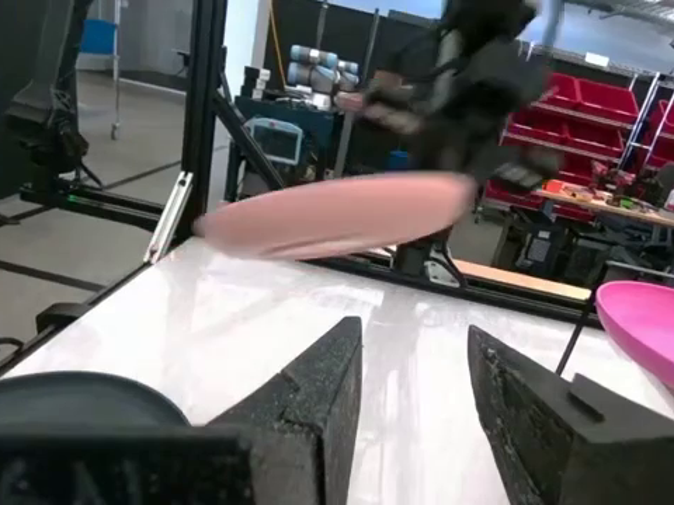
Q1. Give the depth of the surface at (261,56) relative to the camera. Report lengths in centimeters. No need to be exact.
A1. About 404 cm

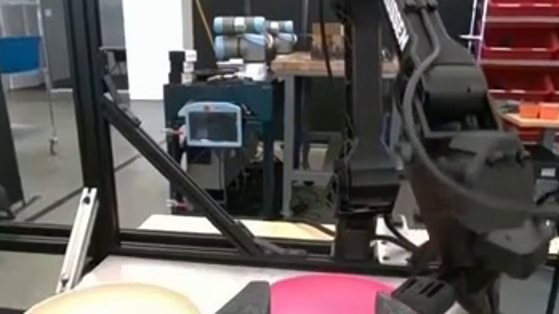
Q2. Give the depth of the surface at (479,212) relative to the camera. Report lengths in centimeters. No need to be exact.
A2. About 41 cm

